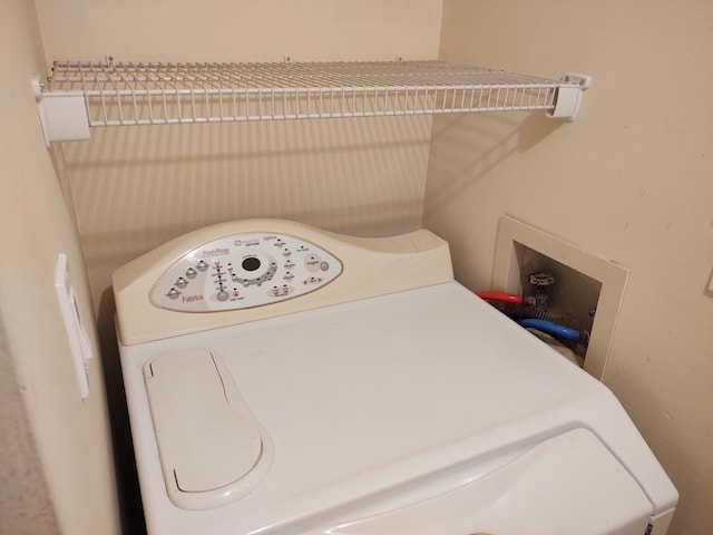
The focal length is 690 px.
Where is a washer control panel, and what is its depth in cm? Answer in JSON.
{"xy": [244, 274], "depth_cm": 122.5}
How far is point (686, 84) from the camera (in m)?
0.997
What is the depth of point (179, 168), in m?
1.333
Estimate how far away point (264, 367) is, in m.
1.099
